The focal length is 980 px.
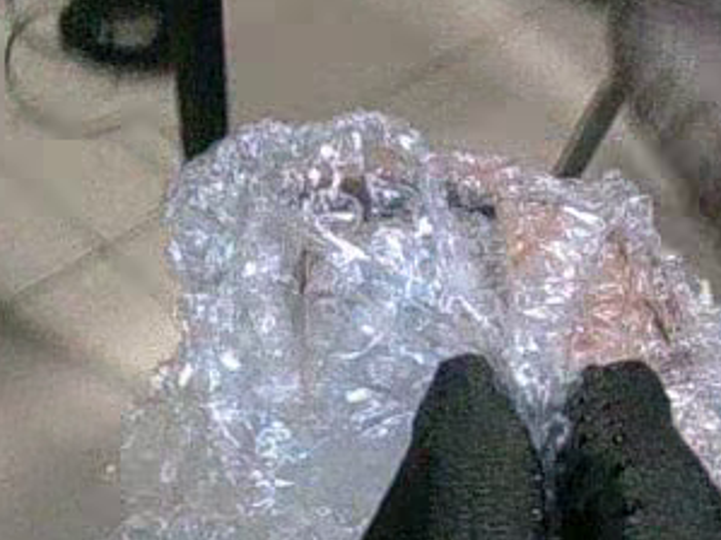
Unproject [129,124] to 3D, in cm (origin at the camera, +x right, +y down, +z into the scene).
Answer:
(-25.6, -16.2, 113.4)

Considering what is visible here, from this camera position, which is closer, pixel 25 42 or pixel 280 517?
pixel 280 517

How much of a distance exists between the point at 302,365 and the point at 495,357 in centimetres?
2.8

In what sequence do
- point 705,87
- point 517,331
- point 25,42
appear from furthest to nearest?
point 25,42
point 705,87
point 517,331

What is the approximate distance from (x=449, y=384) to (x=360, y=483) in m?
0.03

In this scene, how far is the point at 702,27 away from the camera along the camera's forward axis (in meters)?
0.68

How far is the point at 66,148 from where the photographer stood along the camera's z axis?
110.2 centimetres

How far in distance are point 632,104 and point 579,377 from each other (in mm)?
626

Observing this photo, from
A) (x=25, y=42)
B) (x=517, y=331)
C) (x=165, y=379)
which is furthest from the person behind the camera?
(x=25, y=42)

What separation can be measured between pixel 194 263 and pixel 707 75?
23.17 inches

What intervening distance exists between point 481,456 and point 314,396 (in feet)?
0.15

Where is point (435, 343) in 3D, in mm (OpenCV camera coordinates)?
(9, 8, 110)

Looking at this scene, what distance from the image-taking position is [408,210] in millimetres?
120

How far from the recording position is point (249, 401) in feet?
0.40

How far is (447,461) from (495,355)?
31 mm

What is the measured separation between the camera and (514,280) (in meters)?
0.11

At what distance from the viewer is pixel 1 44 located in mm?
1209

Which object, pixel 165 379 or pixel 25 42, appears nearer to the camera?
pixel 165 379

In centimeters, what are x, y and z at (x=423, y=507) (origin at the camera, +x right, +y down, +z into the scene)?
(0.4, 1.7, 6.8)

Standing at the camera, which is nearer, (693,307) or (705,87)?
(693,307)

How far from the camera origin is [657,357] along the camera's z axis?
114 millimetres

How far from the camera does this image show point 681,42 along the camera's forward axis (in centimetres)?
66.8

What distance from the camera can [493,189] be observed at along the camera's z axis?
120 mm
